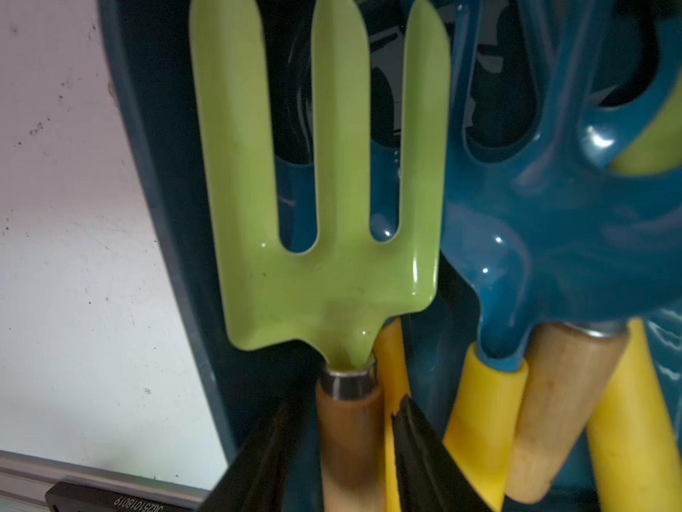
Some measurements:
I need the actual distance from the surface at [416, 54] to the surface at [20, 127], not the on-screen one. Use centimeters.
The straight-line distance between the surface at [416, 54] and the surface at [20, 127] is 21.7 centimetres.

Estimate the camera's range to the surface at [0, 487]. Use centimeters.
Along the camera's viewing axis, the surface at [0, 487] is 28.1 centimetres out.

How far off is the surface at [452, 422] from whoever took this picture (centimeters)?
The estimated depth of the surface at [452, 422] from the camera is 9.8 centimetres.

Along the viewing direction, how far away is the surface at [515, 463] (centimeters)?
The depth of the surface at [515, 463] is 9.9 centimetres.

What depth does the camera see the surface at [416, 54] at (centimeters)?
From the viewpoint of this photo, the surface at [416, 54] is 7.4 centimetres away.

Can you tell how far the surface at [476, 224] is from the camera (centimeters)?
The camera is separated from the surface at [476, 224] by 8.4 centimetres.

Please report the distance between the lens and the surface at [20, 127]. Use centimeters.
Seen from the camera, the surface at [20, 127] lies at a depth of 15.8 centimetres.

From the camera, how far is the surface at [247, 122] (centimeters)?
The distance between the lens and the surface at [247, 122] is 6.7 centimetres.

